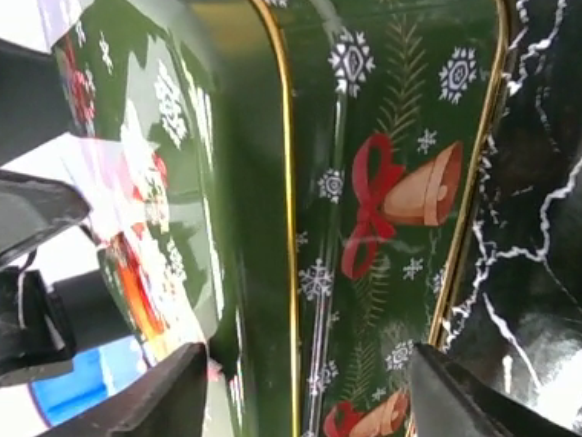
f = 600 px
Checking: how far is the surface at (x=224, y=273) from the surface at (x=351, y=213)?
Options: 0.04 metres | 0.03 metres

0.03 metres

The surface at (x=386, y=31) and the surface at (x=193, y=213): distance?
Options: 0.09 metres | 0.05 metres

0.05 metres

Need the farther of the surface at (x=270, y=23) and the surface at (x=193, y=213) from the camera.
Options: the surface at (x=193, y=213) | the surface at (x=270, y=23)

the surface at (x=193, y=213)

What is the Euclidean distance between the surface at (x=291, y=186) and the surface at (x=153, y=143)?
Options: 0.02 metres | 0.04 metres

0.04 metres

How much more distant than the surface at (x=386, y=31) is the surface at (x=153, y=143)?
Options: 0.10 metres | 0.03 metres | 0.06 metres | 0.17 metres

0.03 metres

depth from camera for the surface at (x=224, y=273)
Options: 0.06 metres | 0.12 metres | 0.22 metres | 0.03 metres

0.12 metres

